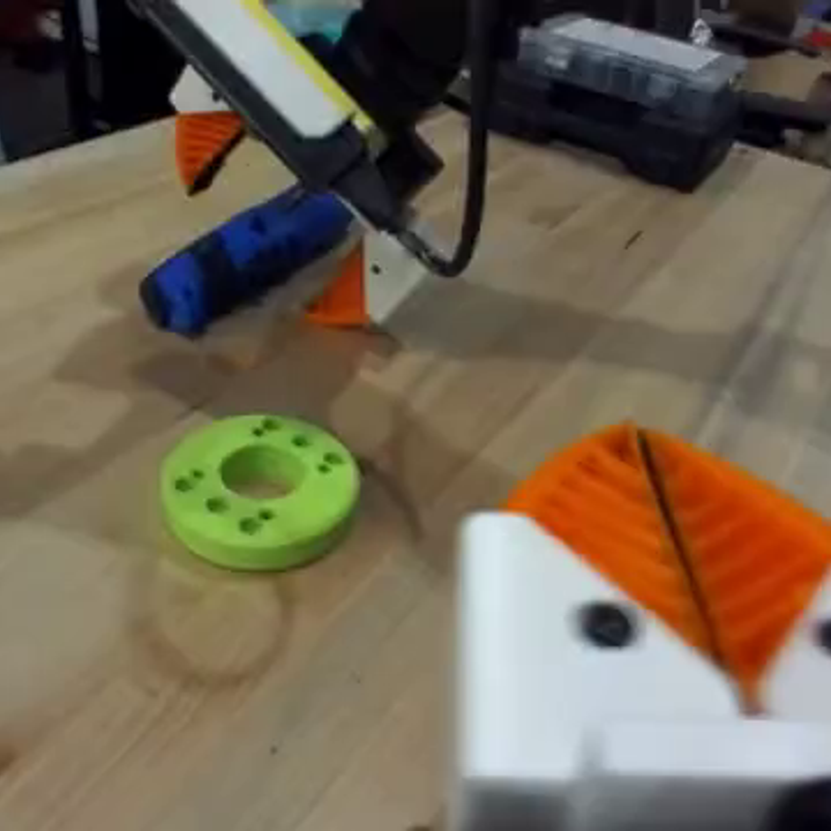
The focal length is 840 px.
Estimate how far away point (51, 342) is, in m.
0.47
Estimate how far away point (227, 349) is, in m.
0.49
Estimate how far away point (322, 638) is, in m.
0.34
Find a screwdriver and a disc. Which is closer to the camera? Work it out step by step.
Screwdriver: at (238, 255), depth ≈ 51.7 cm
Disc: at (261, 483), depth ≈ 39.9 cm
Comparison: 39.9 < 51.7
Answer: disc
